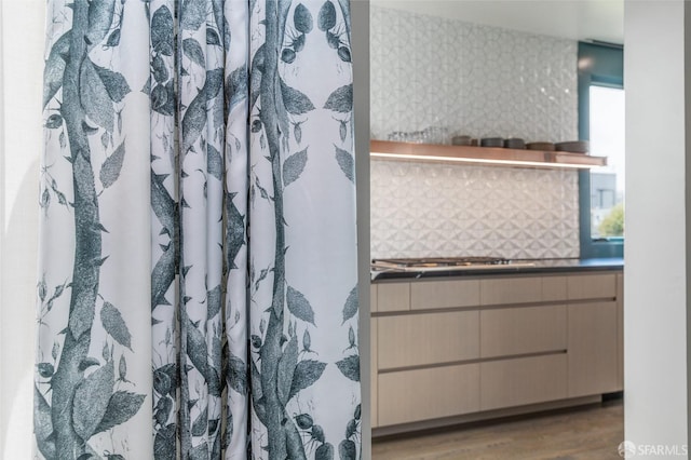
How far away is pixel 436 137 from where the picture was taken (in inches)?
149

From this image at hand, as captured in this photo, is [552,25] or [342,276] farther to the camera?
[552,25]

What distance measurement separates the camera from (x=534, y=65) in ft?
13.7

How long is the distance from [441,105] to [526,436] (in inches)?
81.5

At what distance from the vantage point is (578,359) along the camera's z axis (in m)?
3.54

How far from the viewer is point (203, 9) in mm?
1011

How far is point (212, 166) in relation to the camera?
101 centimetres

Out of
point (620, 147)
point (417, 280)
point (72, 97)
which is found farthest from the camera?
point (620, 147)

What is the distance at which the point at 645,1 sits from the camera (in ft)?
5.39

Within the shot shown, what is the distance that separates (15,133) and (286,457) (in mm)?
710

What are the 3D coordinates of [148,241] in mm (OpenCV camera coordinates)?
(-321, 18, 958)

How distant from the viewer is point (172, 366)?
3.25 feet

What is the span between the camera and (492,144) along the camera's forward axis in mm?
3789

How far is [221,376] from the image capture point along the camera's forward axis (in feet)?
3.42

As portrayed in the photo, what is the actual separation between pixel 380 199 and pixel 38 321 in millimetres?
2797

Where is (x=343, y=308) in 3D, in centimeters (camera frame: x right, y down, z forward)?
(0, 14, 106)

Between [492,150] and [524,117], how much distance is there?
586 millimetres

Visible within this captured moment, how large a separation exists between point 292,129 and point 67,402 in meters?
0.58

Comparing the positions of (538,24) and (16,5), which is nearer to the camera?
(16,5)

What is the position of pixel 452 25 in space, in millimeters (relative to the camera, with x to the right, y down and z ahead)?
(709, -1350, 3879)

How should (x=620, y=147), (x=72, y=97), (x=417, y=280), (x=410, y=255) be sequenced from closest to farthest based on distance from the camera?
(x=72, y=97), (x=417, y=280), (x=410, y=255), (x=620, y=147)

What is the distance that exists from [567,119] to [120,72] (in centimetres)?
392

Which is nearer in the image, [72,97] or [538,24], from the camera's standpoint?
[72,97]
